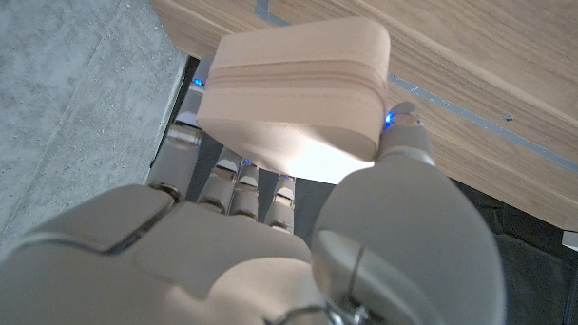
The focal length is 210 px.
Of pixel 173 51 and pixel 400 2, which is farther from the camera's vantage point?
pixel 173 51

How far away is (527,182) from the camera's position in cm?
55.8

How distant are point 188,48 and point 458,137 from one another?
0.68 meters

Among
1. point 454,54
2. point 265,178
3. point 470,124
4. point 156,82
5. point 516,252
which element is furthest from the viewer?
point 516,252

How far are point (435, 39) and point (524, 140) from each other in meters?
0.30

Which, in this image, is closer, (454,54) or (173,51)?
(454,54)

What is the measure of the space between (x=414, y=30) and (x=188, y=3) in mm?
379

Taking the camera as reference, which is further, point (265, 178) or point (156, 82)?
point (265, 178)

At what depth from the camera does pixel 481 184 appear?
688 mm

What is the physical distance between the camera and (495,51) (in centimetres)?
26.5

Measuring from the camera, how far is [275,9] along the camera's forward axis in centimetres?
32.9

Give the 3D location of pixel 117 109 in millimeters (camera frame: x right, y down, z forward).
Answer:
(-356, -101, 428)

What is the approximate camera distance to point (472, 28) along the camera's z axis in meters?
0.25

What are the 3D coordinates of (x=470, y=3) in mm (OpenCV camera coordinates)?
(190, -154, 228)

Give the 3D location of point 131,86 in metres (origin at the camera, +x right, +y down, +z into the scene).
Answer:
(-0.335, -0.148, 0.441)

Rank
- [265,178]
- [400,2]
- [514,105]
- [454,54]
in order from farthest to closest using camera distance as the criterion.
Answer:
[265,178], [514,105], [454,54], [400,2]

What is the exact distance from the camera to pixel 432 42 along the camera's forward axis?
28.4 cm

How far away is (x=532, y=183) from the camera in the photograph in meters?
0.55

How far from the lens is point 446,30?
263mm

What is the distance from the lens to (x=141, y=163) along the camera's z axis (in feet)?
1.86

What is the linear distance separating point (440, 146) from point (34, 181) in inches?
32.55

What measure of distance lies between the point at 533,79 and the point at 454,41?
116mm

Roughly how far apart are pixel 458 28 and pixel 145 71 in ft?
1.84
